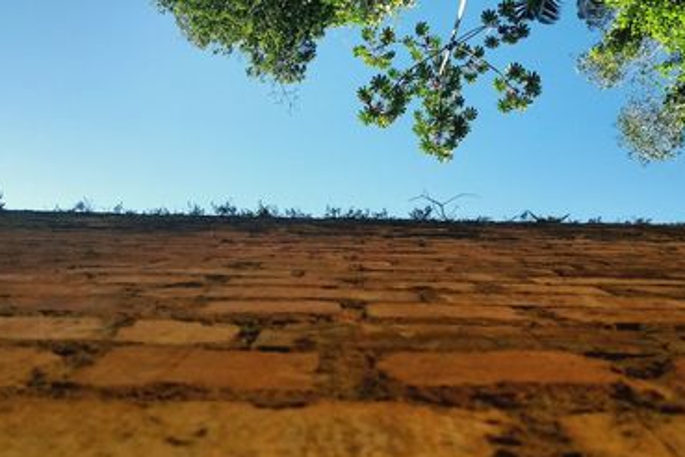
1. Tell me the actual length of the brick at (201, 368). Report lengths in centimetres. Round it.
Roughly 23 cm at its longest.
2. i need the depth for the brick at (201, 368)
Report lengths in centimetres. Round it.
Roughly 100 cm.
